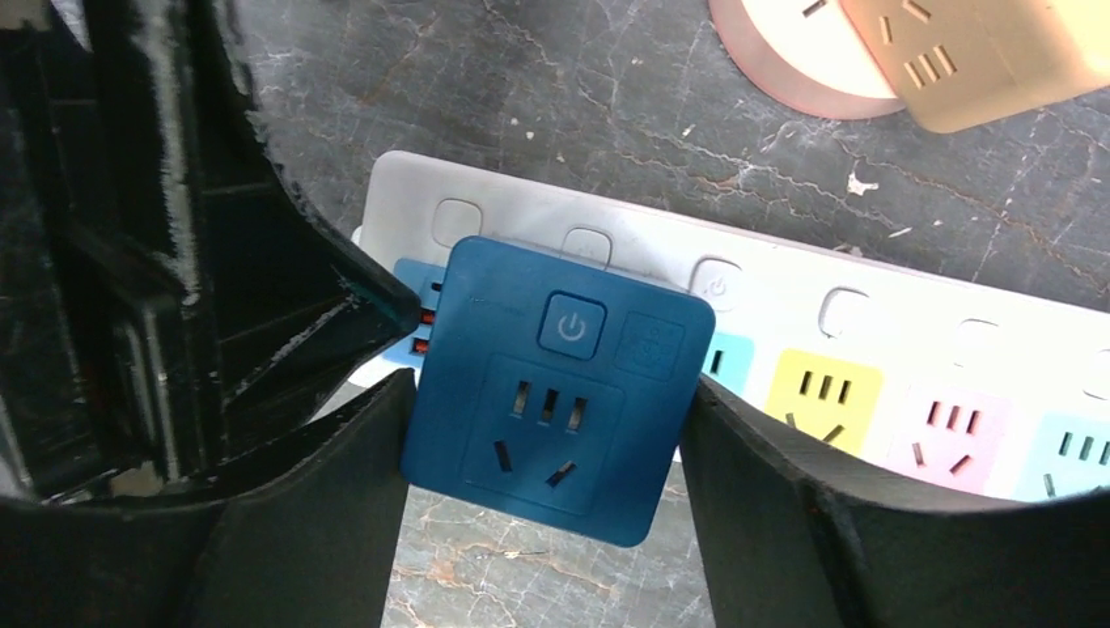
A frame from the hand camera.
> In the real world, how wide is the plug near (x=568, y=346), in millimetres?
roughly 57 mm
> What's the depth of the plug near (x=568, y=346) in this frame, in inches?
roughly 4.8 in
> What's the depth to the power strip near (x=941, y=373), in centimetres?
roughly 17.5 cm
